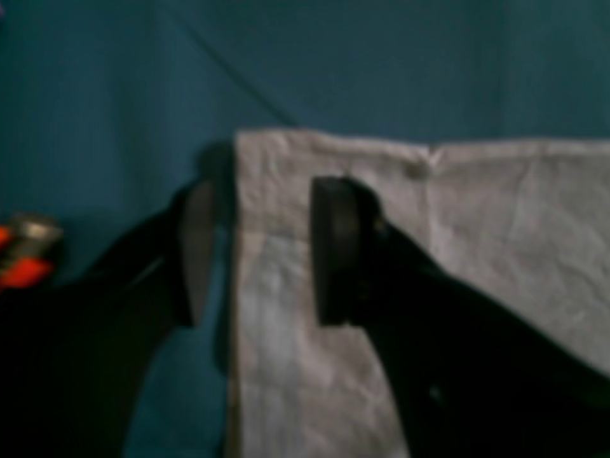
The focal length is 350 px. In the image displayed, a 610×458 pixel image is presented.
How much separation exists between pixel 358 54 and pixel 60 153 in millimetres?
135

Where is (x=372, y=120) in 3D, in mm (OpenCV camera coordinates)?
(27, -44, 145)

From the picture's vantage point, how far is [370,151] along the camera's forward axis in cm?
14.3

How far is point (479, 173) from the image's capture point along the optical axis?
0.148 metres

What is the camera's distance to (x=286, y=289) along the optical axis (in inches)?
6.00

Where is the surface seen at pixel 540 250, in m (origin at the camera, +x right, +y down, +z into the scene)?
(0.098, 0.009, 0.153)

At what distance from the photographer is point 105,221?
0.148 meters

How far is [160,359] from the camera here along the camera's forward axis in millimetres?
158

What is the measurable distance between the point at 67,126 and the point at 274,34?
0.098m

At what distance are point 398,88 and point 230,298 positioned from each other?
11.4 centimetres

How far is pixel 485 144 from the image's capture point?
0.480 ft

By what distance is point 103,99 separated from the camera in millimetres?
141

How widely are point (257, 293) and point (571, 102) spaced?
0.150 metres

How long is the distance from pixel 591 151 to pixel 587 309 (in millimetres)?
66

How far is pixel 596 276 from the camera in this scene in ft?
0.509

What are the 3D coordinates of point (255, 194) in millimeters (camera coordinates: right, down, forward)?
(-21, -15, 145)

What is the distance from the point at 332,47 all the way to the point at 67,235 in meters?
0.142

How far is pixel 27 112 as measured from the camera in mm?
141
